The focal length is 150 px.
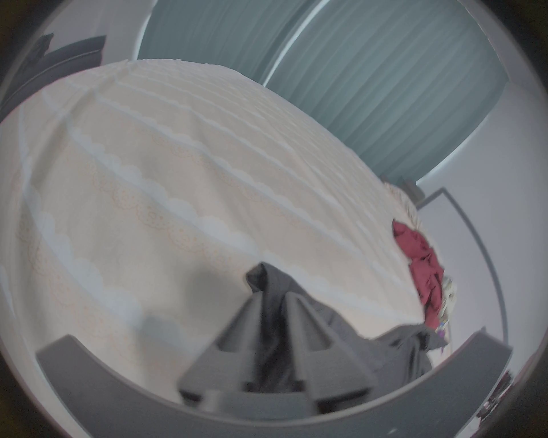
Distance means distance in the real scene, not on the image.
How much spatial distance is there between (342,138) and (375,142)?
329 millimetres

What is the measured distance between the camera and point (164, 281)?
72 mm

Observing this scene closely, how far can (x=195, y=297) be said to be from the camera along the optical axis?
0.251 ft

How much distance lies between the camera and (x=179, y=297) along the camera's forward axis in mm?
72

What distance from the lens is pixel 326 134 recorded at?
28.42 inches

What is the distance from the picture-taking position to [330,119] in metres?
1.08

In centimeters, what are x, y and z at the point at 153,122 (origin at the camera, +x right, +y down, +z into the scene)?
(-14.7, -11.8, 13.0)

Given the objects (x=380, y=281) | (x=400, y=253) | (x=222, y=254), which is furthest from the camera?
(x=400, y=253)

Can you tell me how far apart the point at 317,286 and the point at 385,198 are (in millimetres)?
753

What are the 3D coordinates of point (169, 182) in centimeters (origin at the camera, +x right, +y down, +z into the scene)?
(-8.7, -3.1, 10.7)

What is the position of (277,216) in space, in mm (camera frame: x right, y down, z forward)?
(5, -2, 154)

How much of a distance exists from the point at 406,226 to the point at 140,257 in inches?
28.60

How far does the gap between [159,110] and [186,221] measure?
19.0cm

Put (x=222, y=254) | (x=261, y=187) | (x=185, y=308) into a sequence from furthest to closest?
(x=261, y=187), (x=222, y=254), (x=185, y=308)

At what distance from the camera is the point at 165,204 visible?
96mm

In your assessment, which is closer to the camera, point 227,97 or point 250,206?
point 250,206

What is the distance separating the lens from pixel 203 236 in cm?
10.0

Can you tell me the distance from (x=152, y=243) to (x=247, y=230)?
0.07 metres

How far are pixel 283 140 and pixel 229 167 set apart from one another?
0.599 feet

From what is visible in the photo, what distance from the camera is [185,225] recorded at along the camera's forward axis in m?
0.10

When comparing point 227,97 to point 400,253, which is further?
point 400,253

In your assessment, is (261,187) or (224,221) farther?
(261,187)

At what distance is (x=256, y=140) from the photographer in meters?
0.23
